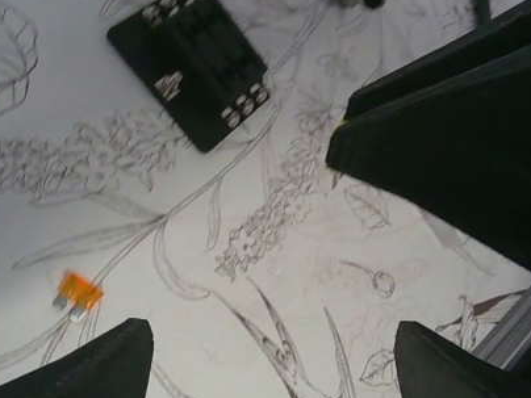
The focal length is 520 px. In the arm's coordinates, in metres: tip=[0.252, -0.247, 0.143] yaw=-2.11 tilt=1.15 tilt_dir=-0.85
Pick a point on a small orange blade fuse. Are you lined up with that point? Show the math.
Small orange blade fuse: pixel (76, 292)
Going straight down, the gripper lands at: (110, 344)
Gap right in the image: about -0.018 m
Gap up in the image: about 0.025 m
Image right, in the arm's axes = (cos(yaw), sin(yaw)) = (cos(-2.11), sin(-2.11)) = (-0.513, -0.858)
Image up, in the arm's axes = (-sin(yaw), cos(yaw)) = (0.858, -0.513)
Move = gap right * image right + gap up * image up = -0.018 * (-0.513, -0.858) + 0.025 * (0.858, -0.513) = (0.031, 0.003) m
Target = tip + move = (0.252, -0.247) + (0.031, 0.003) = (0.283, -0.244) m
Distance to move = sqrt(0.031^2 + 0.003^2) = 0.031 m
Lined up (within 0.02 m)? 0.031 >= 0.02, so no
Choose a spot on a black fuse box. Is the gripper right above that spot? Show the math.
Black fuse box: pixel (182, 44)
Going straight down, the gripper lands at: (110, 344)
Gap right in the image: about 0.023 m
Gap up in the image: about 0.166 m
Image right, in the arm's axes = (cos(yaw), sin(yaw)) = (cos(-2.11), sin(-2.11)) = (-0.513, -0.858)
Image up, in the arm's axes = (-sin(yaw), cos(yaw)) = (0.858, -0.513)
Move = gap right * image right + gap up * image up = 0.023 * (-0.513, -0.858) + 0.166 * (0.858, -0.513) = (0.131, -0.105) m
Target = tip + move = (0.252, -0.247) + (0.131, -0.105) = (0.383, -0.352) m
Distance to move = sqrt(0.131^2 + (-0.105)^2) = 0.168 m
Lined up (within 0.02 m)? 0.168 >= 0.02, so no
